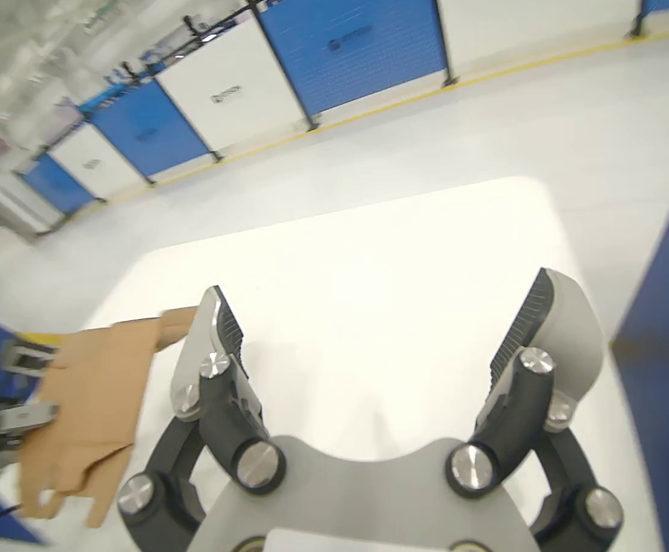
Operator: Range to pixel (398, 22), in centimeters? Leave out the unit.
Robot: 230.6
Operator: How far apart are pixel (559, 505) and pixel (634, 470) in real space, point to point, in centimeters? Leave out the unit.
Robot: 23.0
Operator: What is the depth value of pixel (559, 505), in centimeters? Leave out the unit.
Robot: 6.1
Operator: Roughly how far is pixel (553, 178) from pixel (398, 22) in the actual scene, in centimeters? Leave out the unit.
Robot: 203.8
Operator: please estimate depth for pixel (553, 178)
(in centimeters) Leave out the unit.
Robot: 131.6
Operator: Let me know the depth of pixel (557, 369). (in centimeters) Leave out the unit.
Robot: 7.2
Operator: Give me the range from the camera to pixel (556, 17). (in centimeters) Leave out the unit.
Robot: 191.4
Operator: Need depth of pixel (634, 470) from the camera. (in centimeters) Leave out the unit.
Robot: 18.3
